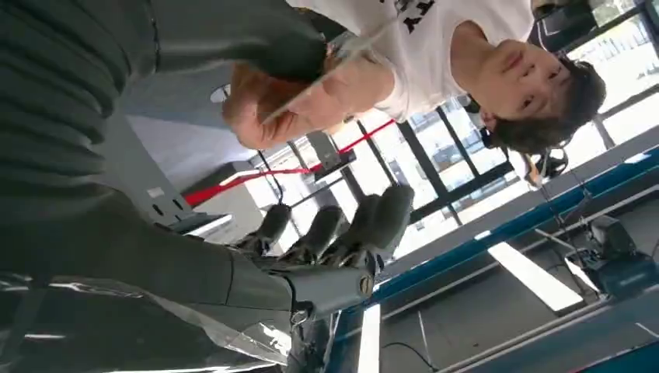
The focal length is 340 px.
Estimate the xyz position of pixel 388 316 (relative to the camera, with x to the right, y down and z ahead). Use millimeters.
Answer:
(683, 1511, 3960)

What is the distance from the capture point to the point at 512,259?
9.800ft

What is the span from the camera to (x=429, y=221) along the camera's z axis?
14.523 ft

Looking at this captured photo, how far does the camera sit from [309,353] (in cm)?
295.0

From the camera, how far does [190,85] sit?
2380mm

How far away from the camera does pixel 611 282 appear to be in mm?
1711

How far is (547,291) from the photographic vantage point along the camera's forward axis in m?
2.31

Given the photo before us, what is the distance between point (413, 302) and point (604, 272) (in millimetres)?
2383

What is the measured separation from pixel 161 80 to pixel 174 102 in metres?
0.35

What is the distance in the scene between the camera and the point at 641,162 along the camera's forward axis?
328.1 cm

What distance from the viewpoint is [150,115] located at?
2434mm

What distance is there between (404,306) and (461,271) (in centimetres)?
76.5

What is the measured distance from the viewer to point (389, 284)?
12.680 feet

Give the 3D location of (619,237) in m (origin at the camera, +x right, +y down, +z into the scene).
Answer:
(1.516, 0.255, 1.744)

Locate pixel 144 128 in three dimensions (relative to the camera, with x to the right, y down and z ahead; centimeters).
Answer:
(-143.3, -46.3, 257.3)

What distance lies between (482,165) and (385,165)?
1.24m
